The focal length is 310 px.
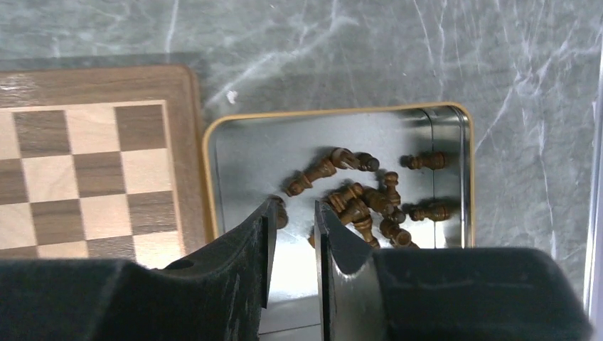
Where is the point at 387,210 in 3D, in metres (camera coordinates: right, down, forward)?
(0.059, 0.031, 0.228)

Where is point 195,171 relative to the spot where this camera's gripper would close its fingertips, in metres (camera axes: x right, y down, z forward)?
(-0.074, -0.017, 0.069)

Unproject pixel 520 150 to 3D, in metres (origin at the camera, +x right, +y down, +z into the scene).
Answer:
(0.200, -0.017, 0.286)

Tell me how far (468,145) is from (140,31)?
9.91 inches

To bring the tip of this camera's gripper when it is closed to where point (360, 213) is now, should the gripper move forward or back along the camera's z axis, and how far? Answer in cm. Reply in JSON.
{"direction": "forward", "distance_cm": 9.8}

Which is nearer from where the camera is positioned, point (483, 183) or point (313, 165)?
point (313, 165)

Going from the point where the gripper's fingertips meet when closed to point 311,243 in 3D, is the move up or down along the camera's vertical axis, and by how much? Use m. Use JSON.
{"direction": "down", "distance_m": 0.044}

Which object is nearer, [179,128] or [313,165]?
[179,128]

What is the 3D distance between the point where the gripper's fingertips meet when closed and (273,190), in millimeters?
106

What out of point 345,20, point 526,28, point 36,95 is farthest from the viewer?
point 526,28

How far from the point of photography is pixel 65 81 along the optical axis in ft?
0.657

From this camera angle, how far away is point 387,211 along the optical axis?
0.227m

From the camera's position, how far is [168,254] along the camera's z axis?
22.2 centimetres

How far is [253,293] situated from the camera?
97 millimetres

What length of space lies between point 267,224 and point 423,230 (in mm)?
194

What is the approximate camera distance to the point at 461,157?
8.98 inches

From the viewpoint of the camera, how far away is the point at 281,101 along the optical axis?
0.248 m

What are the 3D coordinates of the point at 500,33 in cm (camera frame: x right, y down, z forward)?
(17.1, -12.0, 26.9)

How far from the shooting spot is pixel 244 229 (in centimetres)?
10.6

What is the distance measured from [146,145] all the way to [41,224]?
8.8cm

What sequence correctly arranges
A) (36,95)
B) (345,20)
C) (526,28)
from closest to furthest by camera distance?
1. (36,95)
2. (345,20)
3. (526,28)

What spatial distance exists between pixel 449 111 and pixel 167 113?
0.199m

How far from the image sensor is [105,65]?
0.225m

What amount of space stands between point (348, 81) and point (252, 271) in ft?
0.642

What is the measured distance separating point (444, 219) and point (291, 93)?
166 mm

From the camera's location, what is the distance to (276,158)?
0.250 m
